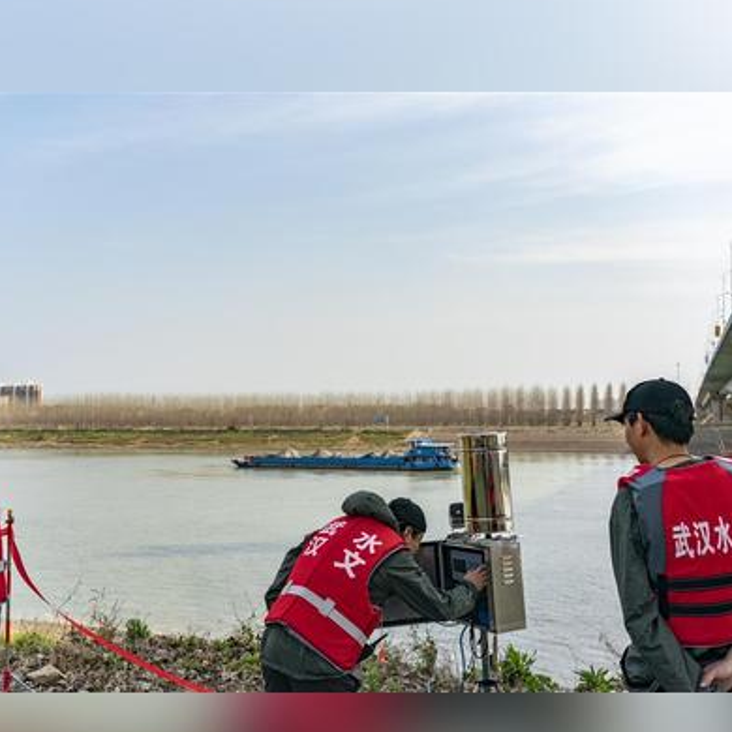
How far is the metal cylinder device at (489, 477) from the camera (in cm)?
245.1
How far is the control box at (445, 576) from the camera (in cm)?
237.7
